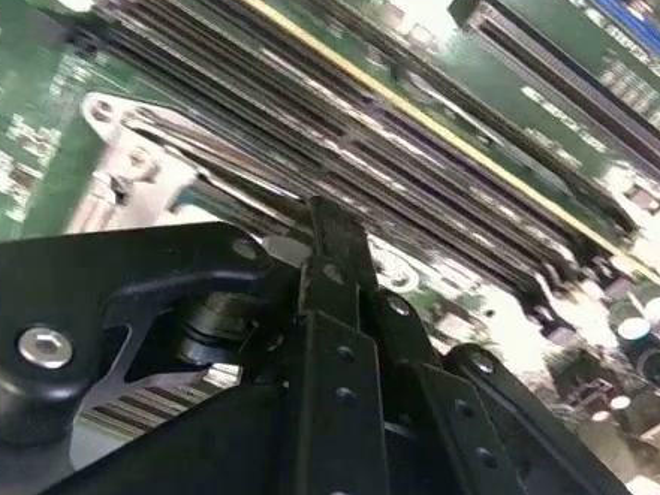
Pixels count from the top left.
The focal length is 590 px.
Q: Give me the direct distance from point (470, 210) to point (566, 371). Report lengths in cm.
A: 7.8 cm.
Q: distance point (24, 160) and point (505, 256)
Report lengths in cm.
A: 13.6 cm.
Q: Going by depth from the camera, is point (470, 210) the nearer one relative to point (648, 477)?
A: Yep.
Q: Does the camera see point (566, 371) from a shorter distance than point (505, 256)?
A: Nope.
